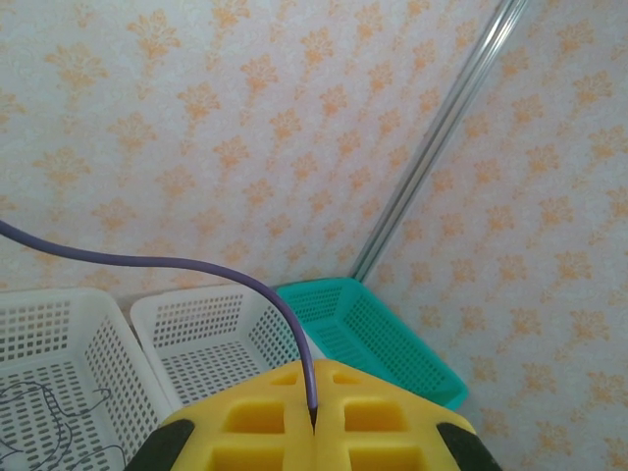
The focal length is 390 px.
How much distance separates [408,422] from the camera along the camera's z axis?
0.210ft

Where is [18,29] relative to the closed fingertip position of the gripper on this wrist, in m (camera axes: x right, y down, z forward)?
(-0.288, -0.238, 0.284)

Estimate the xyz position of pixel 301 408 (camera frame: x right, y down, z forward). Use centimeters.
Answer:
(-0.1, 3.1, 7.0)

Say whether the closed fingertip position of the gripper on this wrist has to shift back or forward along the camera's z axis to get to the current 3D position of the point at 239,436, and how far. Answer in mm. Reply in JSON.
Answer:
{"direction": "back", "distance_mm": 34}

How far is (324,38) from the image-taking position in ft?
1.816

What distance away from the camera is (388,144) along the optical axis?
753mm

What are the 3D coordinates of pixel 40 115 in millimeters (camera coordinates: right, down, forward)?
(-300, -136, 428)

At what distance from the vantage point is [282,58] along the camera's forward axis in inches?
21.20

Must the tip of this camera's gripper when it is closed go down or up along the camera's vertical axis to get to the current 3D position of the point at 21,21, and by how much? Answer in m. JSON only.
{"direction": "up", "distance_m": 0.246}

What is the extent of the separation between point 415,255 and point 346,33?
1.546 feet

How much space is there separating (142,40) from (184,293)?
1.229ft

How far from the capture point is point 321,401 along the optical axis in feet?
0.232

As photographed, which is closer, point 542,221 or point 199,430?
point 199,430

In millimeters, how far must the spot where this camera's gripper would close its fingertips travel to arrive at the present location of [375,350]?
812

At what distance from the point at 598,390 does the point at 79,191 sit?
31.52 inches

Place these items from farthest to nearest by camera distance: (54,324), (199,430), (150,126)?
(54,324) > (150,126) > (199,430)

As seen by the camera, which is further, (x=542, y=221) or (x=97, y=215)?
(x=542, y=221)

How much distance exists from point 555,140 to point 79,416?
0.829 metres

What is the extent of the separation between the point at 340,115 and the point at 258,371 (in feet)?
1.544

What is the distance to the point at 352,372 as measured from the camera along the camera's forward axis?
84mm

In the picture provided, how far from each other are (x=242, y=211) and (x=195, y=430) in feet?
2.010

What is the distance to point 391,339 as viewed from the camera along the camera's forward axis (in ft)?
2.755

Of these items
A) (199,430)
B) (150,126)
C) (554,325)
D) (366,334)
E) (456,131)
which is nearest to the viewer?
(199,430)

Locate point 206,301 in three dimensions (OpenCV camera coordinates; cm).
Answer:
(-17.8, 11.3, 66.8)

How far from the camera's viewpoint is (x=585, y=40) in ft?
2.008

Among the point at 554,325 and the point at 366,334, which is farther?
the point at 366,334

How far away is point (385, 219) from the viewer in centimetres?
87.4
